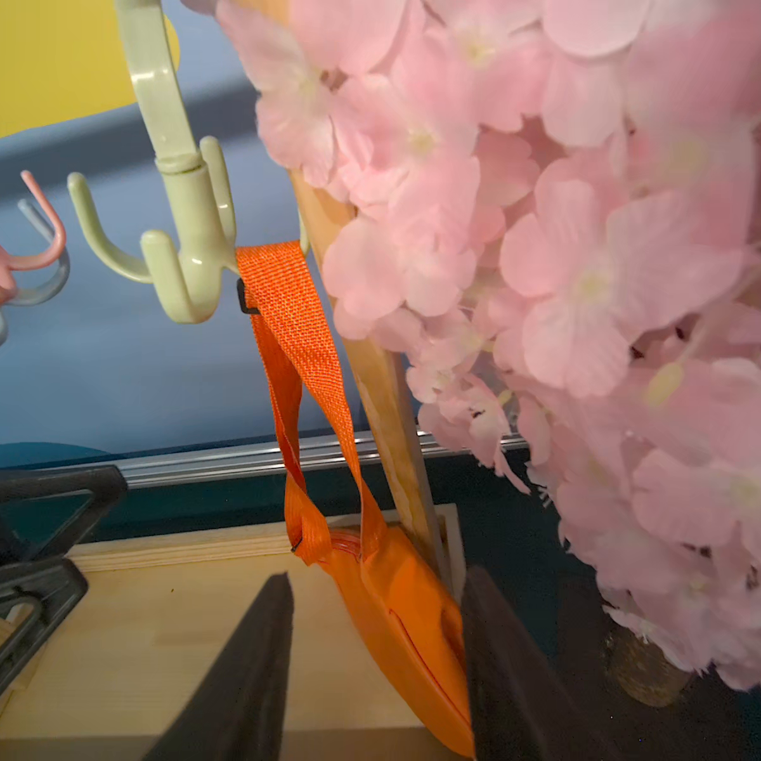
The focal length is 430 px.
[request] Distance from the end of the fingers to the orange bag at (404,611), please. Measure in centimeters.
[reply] 17.3cm
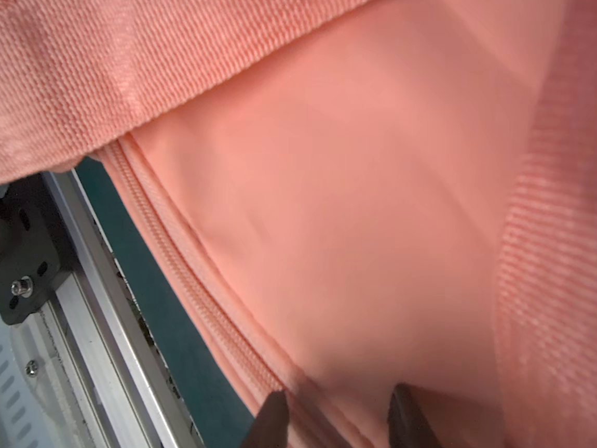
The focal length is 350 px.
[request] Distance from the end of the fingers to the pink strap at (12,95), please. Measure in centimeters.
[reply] 13.0cm
